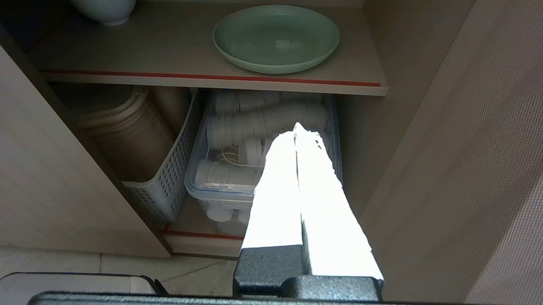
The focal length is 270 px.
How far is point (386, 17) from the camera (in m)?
0.406
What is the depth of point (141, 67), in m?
0.419
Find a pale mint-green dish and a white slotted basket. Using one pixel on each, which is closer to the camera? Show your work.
Pale mint-green dish: pixel (276, 39), depth ≈ 46.9 cm
White slotted basket: pixel (159, 193), depth ≈ 59.5 cm
Comparison: 46.9 < 59.5
Closer to the camera: pale mint-green dish
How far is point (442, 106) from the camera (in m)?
0.245
